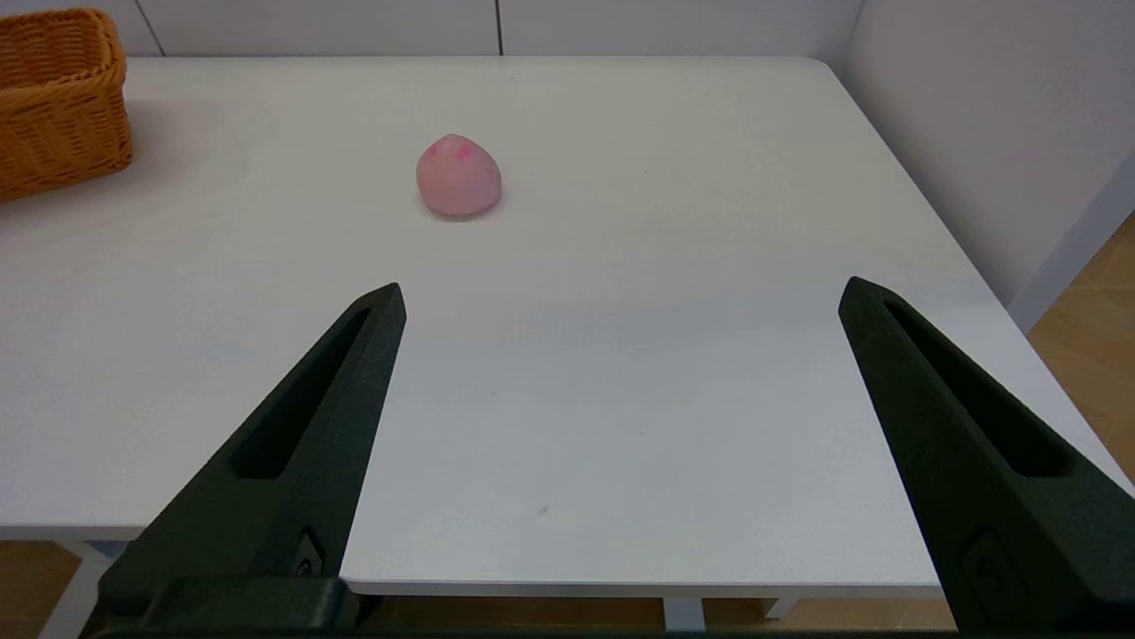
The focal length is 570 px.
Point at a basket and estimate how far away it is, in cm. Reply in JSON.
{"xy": [58, 98], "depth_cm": 43.0}
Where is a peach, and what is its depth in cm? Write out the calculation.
Position in the image: (458, 176)
Edges: (438, 139), (476, 216)
Apparent size = √((476 − 438)² + (216 − 139)²) = 86 px
True size ≈ 6.3 cm
Depth = focal length × true size ÷ apparent size = 570 × 6.3 ÷ 86 = 41.8 cm
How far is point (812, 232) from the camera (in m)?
0.421
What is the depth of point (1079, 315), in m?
1.223
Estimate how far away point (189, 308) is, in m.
0.372
